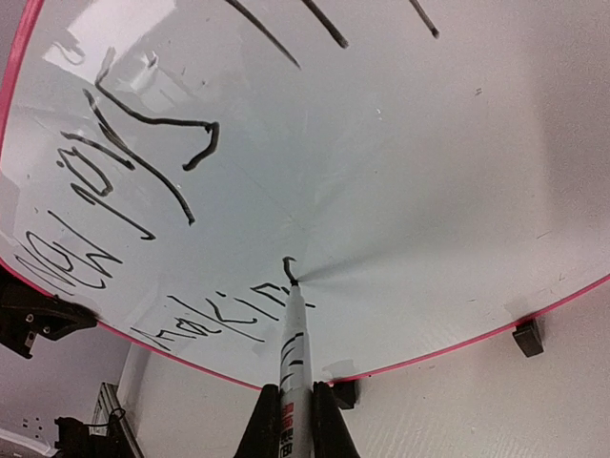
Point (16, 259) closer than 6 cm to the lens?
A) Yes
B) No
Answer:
B
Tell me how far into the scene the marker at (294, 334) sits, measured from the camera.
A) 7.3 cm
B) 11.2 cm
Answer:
B
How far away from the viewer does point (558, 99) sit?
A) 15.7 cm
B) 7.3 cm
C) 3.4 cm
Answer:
B
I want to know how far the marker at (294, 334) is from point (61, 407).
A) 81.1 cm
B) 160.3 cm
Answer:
A
